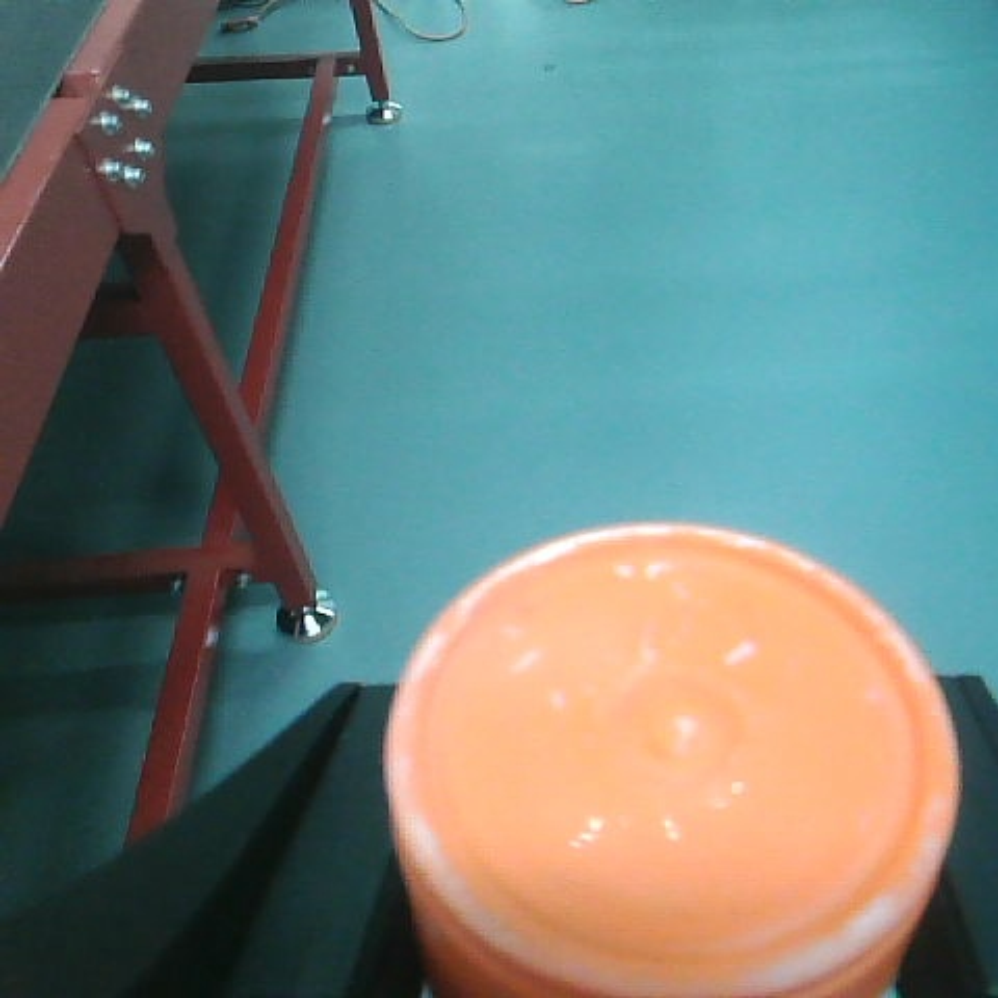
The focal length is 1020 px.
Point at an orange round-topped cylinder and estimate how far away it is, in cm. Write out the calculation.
Pixel: (672, 749)
Endpoints: (385, 760), (955, 760)
Apparent span = 955 - 385 = 570 px
Physical span ≈ 5.2 cm
Distance = focal length · physical span / apparent span = 1020 · 5.2 / 570 = 9.3 cm
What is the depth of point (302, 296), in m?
1.89
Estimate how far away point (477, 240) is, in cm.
196.9
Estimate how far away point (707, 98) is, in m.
2.36
